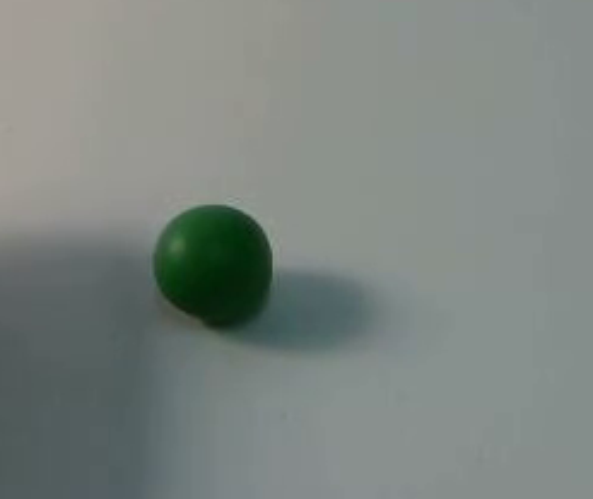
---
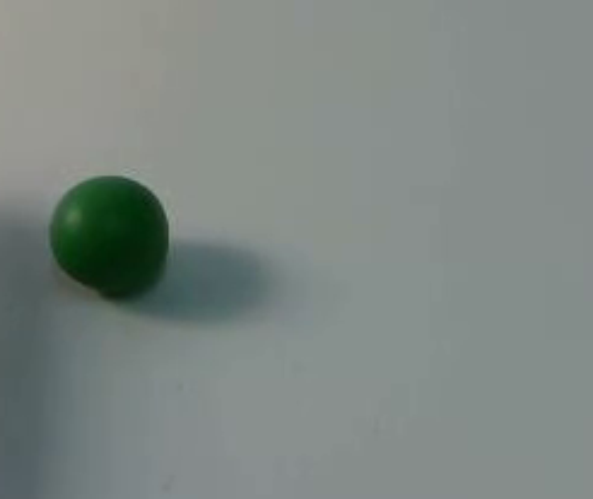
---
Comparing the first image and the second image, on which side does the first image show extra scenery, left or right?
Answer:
left
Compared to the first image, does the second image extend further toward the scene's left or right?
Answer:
right
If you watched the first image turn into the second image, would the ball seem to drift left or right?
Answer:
left
